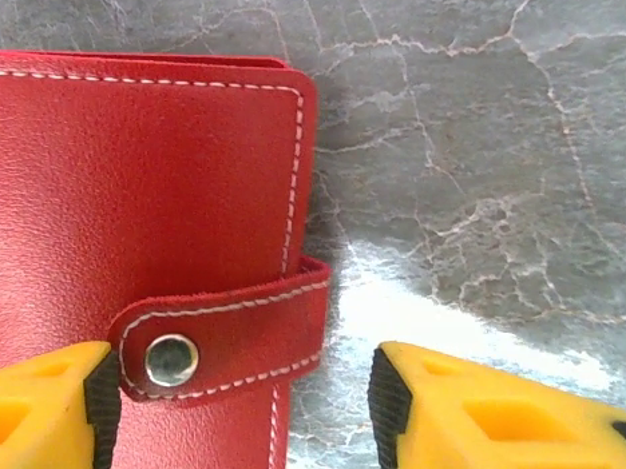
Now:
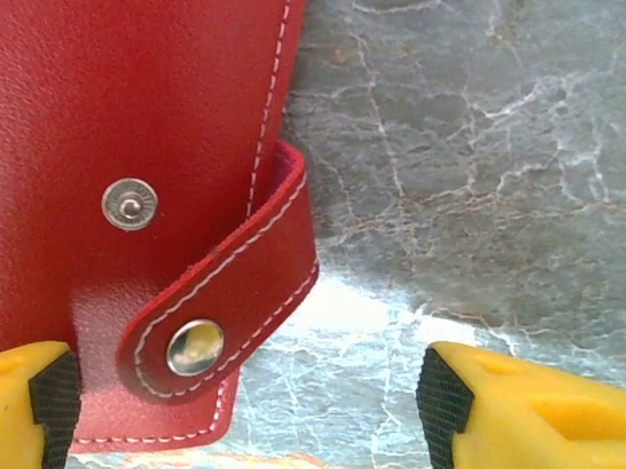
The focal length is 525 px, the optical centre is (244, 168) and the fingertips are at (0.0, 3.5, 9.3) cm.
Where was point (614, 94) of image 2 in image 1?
[549, 212]
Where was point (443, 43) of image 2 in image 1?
[390, 175]
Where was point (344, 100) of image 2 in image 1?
[315, 224]
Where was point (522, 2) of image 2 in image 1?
[451, 138]
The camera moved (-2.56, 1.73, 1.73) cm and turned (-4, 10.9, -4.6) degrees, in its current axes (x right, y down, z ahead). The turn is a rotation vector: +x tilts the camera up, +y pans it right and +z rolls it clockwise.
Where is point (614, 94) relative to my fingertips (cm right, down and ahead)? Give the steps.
Same point in image 1: (549, 212)
Lens distortion: small
Corrected for the turn = (549, 212) rotated by (4, -10.9, 4.6) degrees = (424, 191)
Disparity in x = 424 − 614 = -190 px
Pixels from centre = 424 − 244 = 180 px
Depth = (focal length × move right − pixels from centre × move ahead) ÷ disparity = (525 × (-2.56) − 180 × 1.73) ÷ (-190) = (-1344 − 311.4) ÷ (-190) = -1655.4 ÷ (-190) = 8.7 cm
Right of the camera = (x − centre x) × depth ÷ focal length = (614 − 244) × 8.7 ÷ 525 = 6.1 cm
Down from the camera = (y − centre y) × depth ÷ focal length = (94 − 168) × 8.7 ÷ 525 = -1.2 cm
Offset = (right, down, depth) − fingertips = (6.1, -1.2, 8.7) − (0.0, 3.5, 9.3) = (6.1, -4.7, -0.6) cm
Would the fingertips close on that exact spot? no
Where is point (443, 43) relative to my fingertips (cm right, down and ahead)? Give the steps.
Same point in image 1: (390, 175)
Lens distortion: small
Corrected for the turn = (390, 175) rotated by (4, -10.9, 4.6) degrees = (287, 146)
Disparity in x = 287 − 443 = -156 px
Pixels from centre = 287 − 244 = 43 px
Depth = (focal length × move right − pixels from centre × move ahead) ÷ disparity = (525 × (-2.56) − 43 × 1.73) ÷ (-156) = (-1344 − 74.39) ÷ (-156) = -1418.39 ÷ (-156) = 9.1 cm
Right of the camera = (x − centre x) × depth ÷ focal length = (443 − 244) × 9.1 ÷ 525 = 3.4 cm
Down from the camera = (y − centre y) × depth ÷ focal length = (43 − 168) × 9.1 ÷ 525 = -2.2 cm
Offset = (right, down, depth) − fingertips = (3.4, -2.2, 9.1) − (0.0, 3.5, 9.3) = (3.4, -5.7, -0.2) cm
Would the fingertips close on that exact spot? no
